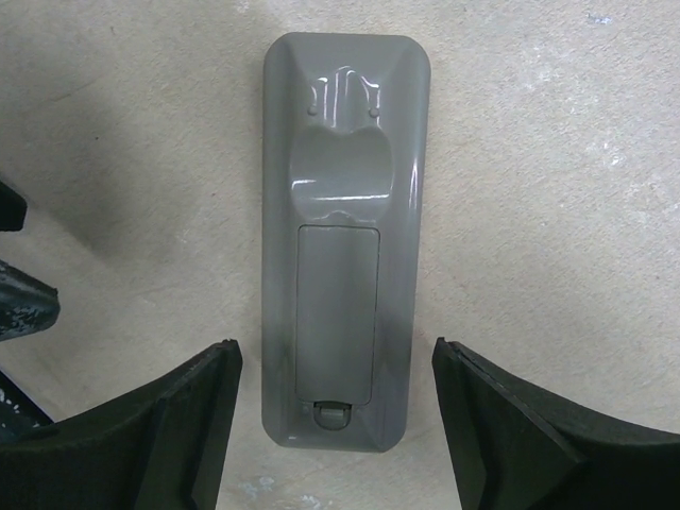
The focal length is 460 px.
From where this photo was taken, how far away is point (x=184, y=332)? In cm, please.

16.7 cm

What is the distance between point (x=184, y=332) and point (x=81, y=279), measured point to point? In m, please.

0.041 m

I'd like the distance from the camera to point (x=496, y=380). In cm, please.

10.1 cm

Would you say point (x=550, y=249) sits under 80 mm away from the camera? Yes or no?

no

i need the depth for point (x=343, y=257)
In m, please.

0.136 m

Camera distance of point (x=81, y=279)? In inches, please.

6.5 in

